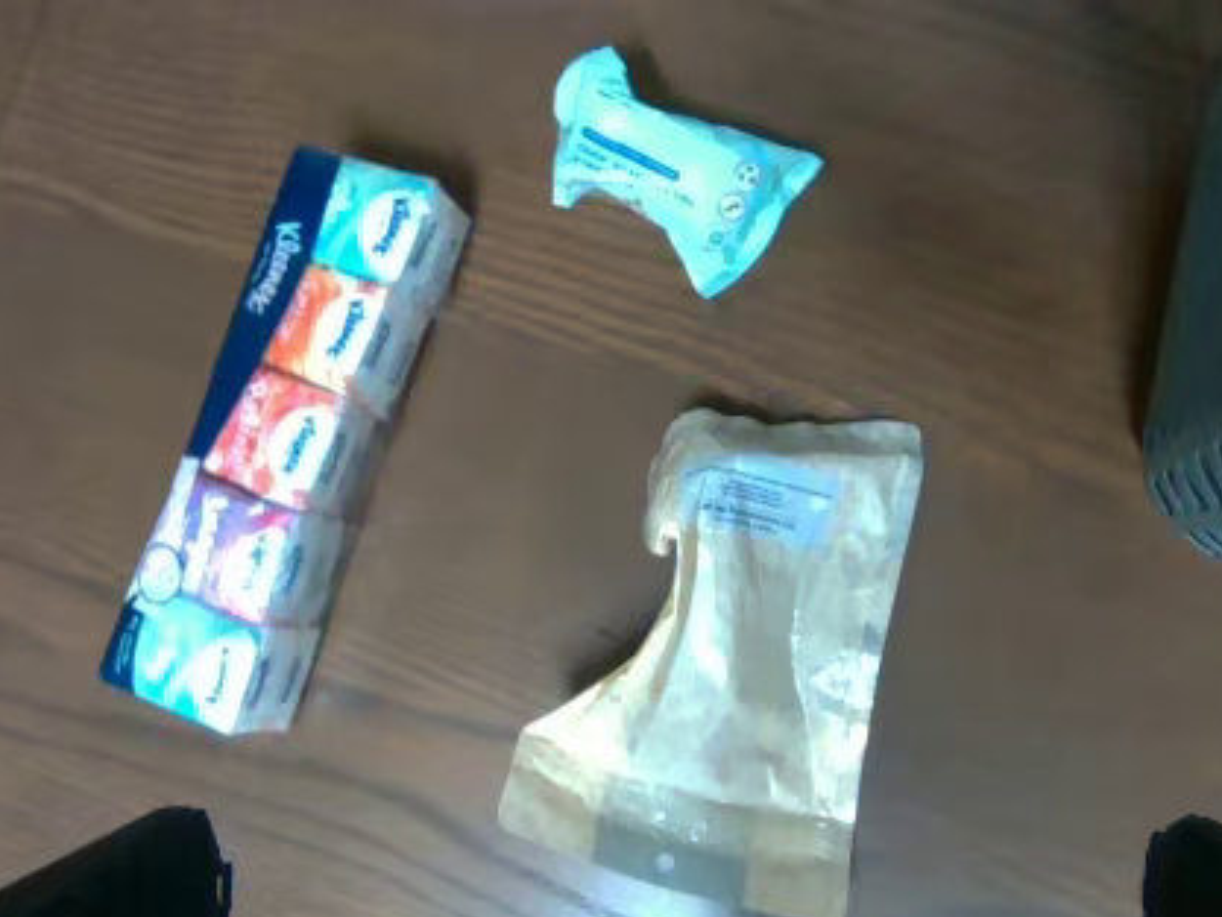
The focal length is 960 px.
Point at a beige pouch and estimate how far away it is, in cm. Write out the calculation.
Position in the image: (734, 660)
Endpoints: (667, 886), (750, 416)
Size in the image = sqrt((750 - 667)^2 + (886 - 416)^2) = 477 px
True size ≈ 21.0 cm
Depth = focal length * true size / size in the image = 960 * 21.0 / 477 = 42.3 cm
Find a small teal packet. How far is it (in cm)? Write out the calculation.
Position in the image: (681, 171)
Endpoints: (554, 117), (775, 234)
Size in the image = sqrt((775 - 554)^2 + (234 - 117)^2) = 250 px
True size ≈ 11.6 cm
Depth = focal length * true size / size in the image = 960 * 11.6 / 250 = 44.5 cm
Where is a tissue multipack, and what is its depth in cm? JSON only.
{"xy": [294, 440], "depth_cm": 42.4}
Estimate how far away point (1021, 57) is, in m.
0.457
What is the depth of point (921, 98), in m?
0.462
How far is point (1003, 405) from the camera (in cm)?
44.4
